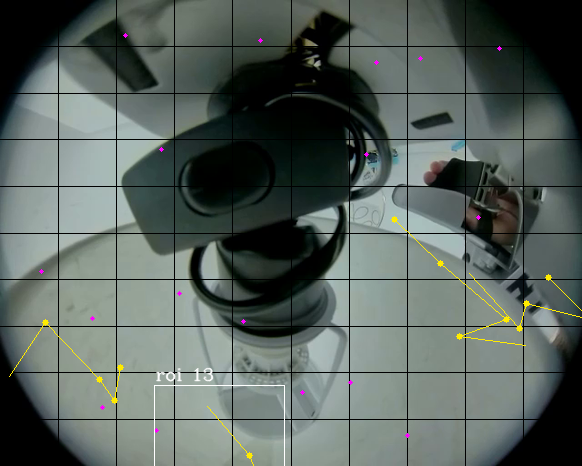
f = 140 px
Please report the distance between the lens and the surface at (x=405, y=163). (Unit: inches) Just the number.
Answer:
14.9
